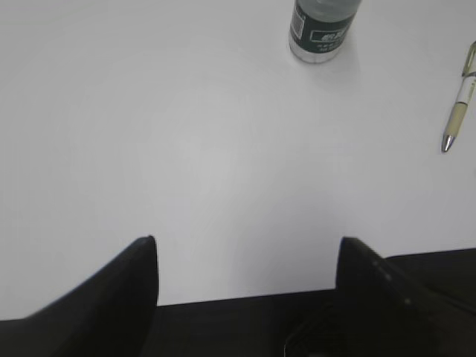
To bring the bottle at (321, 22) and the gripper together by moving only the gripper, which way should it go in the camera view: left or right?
right

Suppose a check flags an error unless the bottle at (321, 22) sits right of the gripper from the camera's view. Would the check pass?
yes

